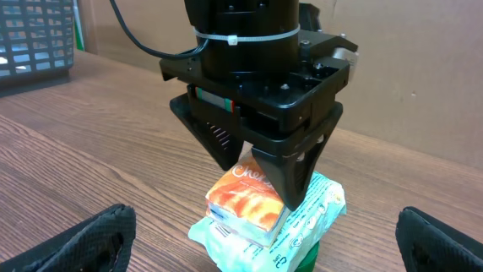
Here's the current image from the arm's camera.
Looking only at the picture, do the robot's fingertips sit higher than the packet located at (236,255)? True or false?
true
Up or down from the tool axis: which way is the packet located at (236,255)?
down
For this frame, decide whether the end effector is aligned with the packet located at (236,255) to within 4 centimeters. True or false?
false
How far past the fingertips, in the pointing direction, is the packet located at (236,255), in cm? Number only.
5.8
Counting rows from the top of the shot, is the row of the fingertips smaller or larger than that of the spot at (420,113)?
larger
